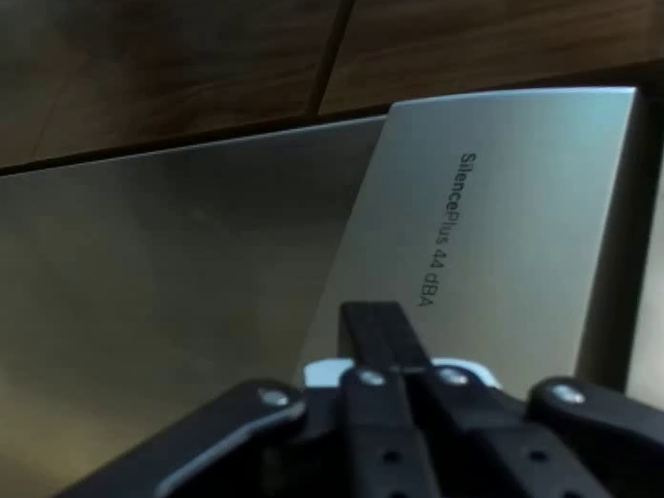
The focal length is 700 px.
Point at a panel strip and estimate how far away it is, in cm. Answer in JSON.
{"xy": [520, 205], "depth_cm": 23.2}
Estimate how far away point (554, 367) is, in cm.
20.2
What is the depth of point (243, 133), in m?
0.368
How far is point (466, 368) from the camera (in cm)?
13.1
